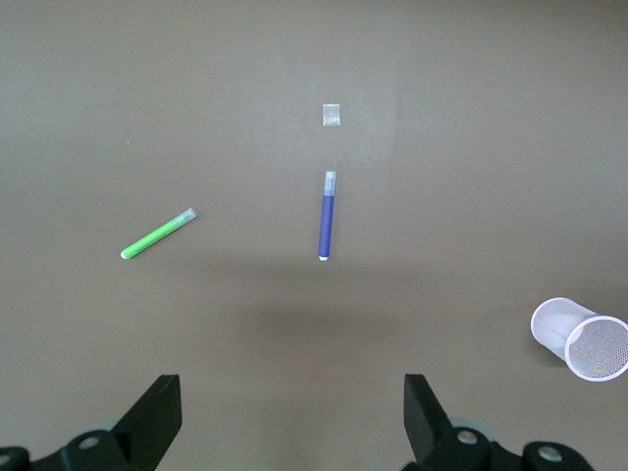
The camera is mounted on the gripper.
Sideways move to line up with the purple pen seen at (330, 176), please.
right by 2.9 cm
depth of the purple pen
~55.7 cm
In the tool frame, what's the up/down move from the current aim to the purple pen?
up by 12.0 cm
